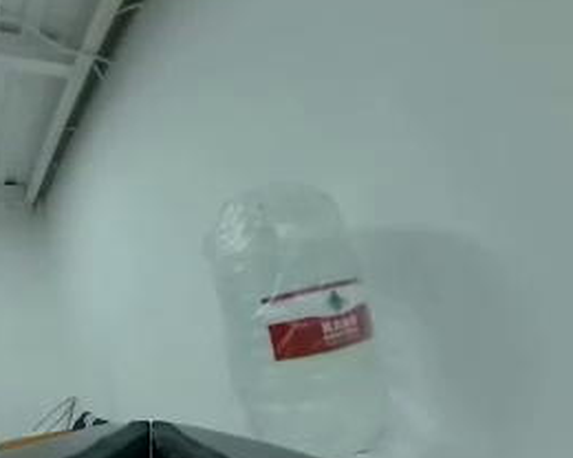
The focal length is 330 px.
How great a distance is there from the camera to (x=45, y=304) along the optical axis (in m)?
2.299

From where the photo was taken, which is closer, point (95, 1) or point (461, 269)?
point (461, 269)

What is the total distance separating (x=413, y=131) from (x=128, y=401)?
1.571 m

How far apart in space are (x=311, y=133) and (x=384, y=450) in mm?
676

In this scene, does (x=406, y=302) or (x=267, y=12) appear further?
(x=267, y=12)

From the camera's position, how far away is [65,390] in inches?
82.70

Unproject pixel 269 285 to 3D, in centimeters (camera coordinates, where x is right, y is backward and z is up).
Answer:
(-2.4, -52.1, -8.7)

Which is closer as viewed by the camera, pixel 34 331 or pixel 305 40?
pixel 305 40

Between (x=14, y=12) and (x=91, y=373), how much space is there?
86.68 inches

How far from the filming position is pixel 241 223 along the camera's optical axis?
1.902ft

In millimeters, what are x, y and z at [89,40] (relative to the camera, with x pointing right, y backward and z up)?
(-975, -1462, 1067)

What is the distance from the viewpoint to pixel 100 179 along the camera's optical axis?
1608 millimetres

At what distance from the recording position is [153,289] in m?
1.223

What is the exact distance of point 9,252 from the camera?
2266mm

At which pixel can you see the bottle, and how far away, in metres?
[307,318], 0.492 metres

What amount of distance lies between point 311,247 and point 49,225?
268.9cm

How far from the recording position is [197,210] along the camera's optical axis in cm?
105.9

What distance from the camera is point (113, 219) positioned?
1.484m
